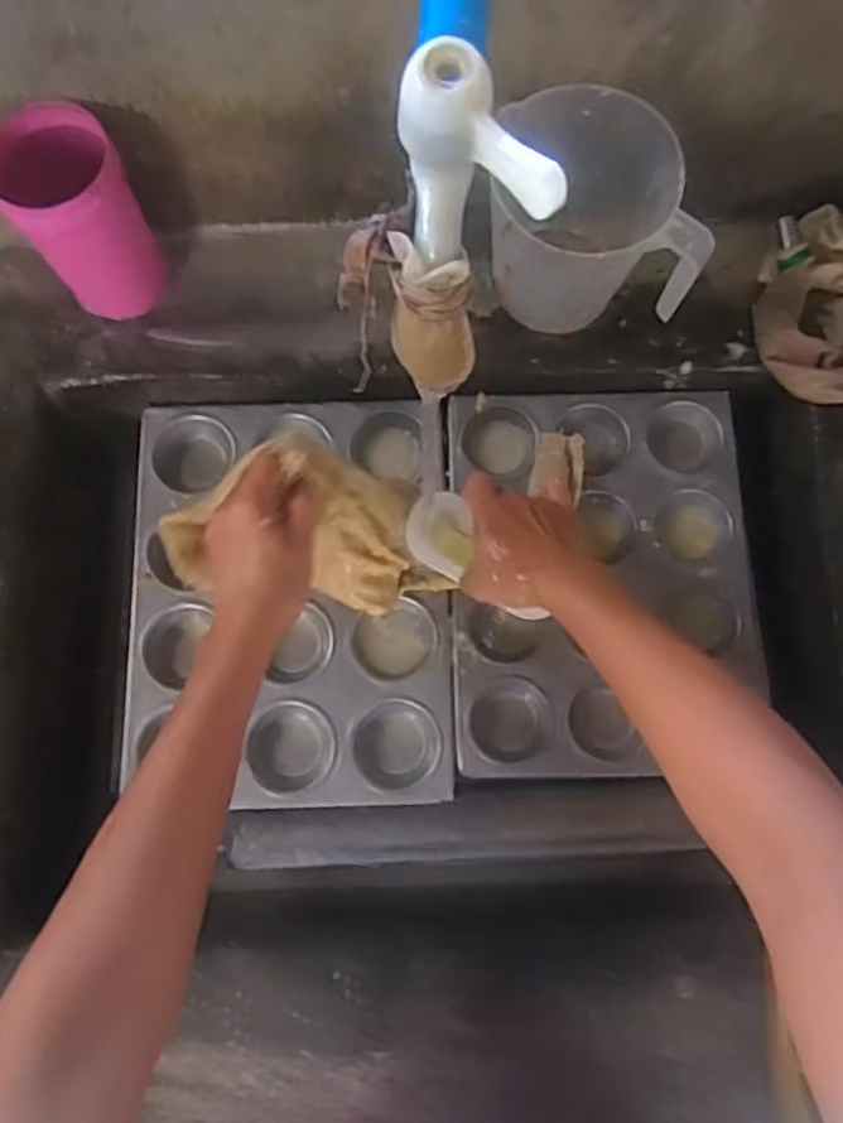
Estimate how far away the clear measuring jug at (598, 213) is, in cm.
56.0
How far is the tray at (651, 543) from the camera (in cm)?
62.0
